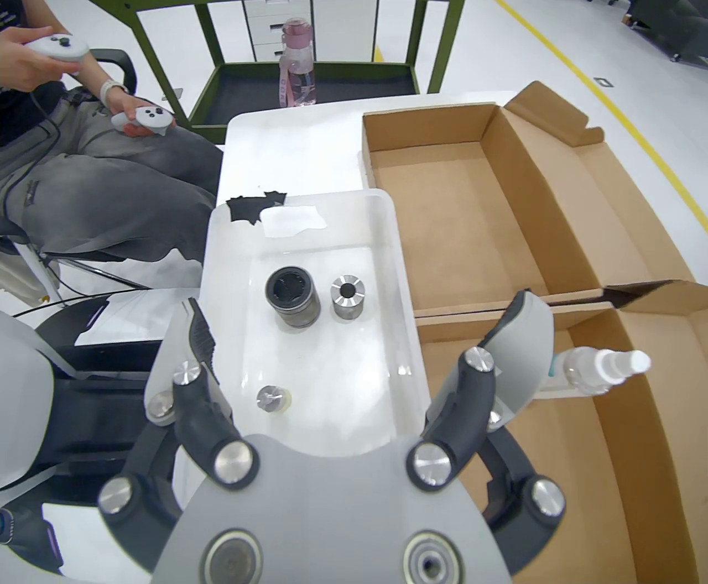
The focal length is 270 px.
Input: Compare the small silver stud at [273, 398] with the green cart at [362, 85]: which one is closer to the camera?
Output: small silver stud
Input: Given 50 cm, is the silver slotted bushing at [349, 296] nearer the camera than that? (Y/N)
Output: Y
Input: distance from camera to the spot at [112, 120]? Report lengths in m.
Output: 0.502
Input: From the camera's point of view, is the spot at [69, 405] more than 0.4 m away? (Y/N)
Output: Y
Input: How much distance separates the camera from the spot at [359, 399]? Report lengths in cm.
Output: 29.3
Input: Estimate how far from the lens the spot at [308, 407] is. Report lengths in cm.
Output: 29.0
